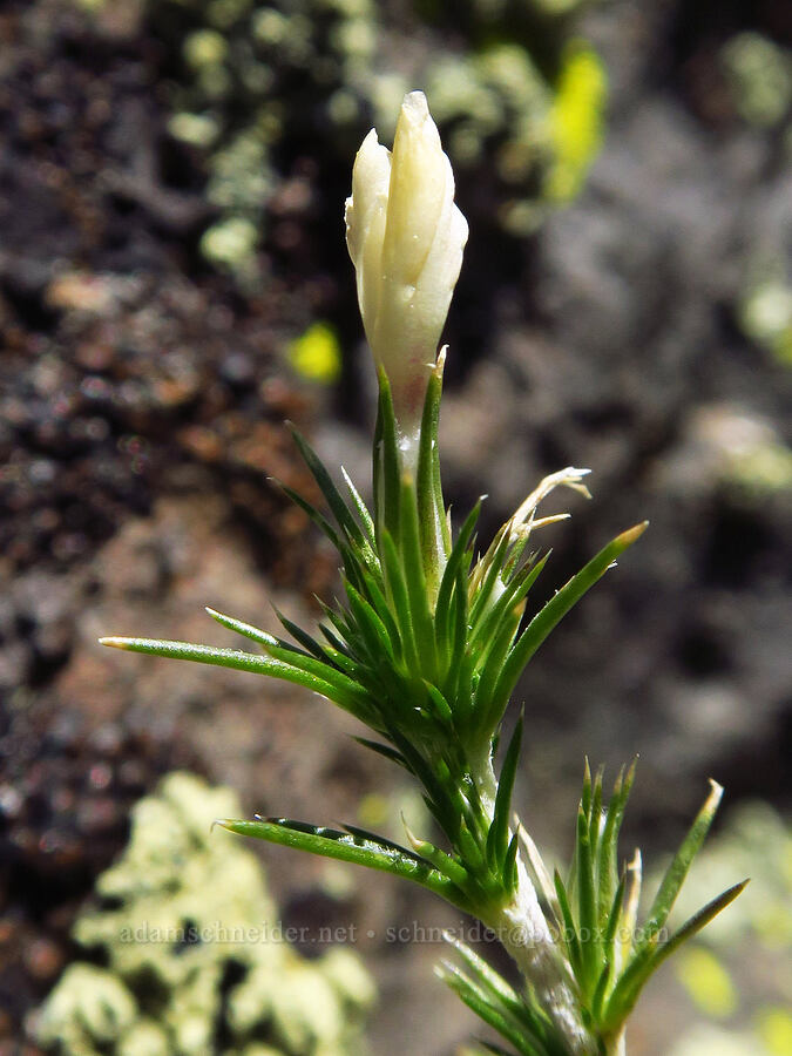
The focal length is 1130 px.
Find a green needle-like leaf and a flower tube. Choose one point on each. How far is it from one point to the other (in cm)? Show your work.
Green needle-like leaf: pixel (256, 667), depth ≈ 4.2 cm
Flower tube: pixel (405, 254), depth ≈ 4.2 cm
Difference across the image ≈ 1.6 cm
Depth difference = 4.2 − 4.2 = 0.0 cm
Total distance = √(difference across the image² + depth difference²) = √(1.6² + 0.0²) = 1.6 cm
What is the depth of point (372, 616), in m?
0.04
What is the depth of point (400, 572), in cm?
4.1
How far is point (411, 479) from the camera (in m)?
0.04
